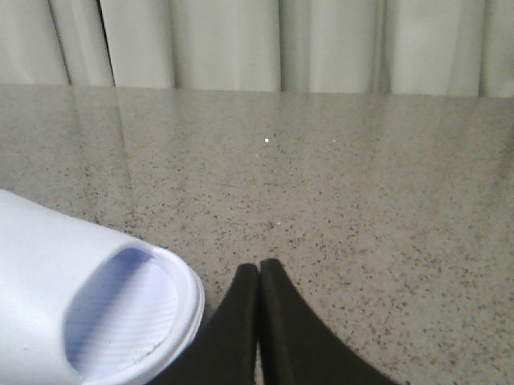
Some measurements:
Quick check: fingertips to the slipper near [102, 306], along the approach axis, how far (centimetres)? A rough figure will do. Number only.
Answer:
5
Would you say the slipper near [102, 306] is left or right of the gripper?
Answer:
left
